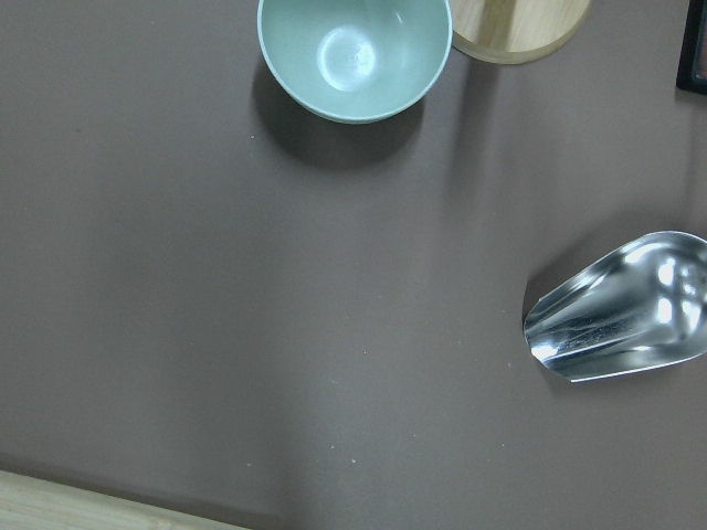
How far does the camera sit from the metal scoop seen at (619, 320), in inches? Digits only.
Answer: 15.5
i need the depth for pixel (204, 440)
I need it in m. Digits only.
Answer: 0.387
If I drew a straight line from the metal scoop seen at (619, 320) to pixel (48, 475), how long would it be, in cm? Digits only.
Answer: 44.6
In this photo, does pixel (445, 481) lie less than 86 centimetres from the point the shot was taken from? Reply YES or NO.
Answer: YES.
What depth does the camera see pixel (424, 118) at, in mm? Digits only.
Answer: 408
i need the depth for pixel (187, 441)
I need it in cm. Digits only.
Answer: 38.6
